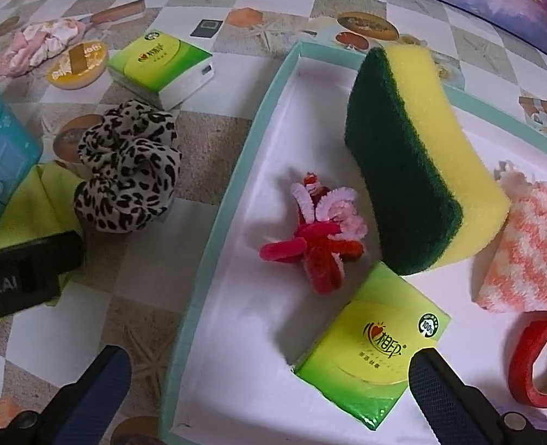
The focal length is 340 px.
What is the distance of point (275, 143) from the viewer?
0.195m

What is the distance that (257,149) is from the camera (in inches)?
6.92

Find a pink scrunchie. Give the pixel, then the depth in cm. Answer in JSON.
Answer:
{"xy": [43, 41], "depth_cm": 21.5}

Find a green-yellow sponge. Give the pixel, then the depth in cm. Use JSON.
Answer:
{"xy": [419, 166], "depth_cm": 11.6}

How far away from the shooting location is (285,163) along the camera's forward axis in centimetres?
19.1

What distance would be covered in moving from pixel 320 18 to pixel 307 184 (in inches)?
7.02

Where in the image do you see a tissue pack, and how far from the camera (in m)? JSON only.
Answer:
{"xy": [370, 346], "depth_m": 0.132}

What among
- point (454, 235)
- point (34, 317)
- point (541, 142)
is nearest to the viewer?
point (454, 235)

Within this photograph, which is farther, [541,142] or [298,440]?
[541,142]

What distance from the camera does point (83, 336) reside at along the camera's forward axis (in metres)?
0.155

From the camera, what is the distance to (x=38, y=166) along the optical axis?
18.2 centimetres

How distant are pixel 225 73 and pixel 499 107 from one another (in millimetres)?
222

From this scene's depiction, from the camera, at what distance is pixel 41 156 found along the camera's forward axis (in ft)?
0.648

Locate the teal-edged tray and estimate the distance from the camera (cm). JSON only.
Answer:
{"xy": [207, 259], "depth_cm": 14.4}

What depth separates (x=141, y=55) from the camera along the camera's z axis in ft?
0.648

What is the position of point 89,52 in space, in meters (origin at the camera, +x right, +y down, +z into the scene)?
(-0.145, -0.139, 0.213)

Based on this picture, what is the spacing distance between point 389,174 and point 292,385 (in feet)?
0.359

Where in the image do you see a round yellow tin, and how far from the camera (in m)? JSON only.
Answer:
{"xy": [79, 65], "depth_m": 0.207}

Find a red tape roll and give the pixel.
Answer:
[545,368]

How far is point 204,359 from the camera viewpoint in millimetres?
153

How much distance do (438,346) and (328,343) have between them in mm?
71

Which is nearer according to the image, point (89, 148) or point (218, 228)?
point (218, 228)

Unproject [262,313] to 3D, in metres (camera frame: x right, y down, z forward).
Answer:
(-0.005, 0.045, 0.161)
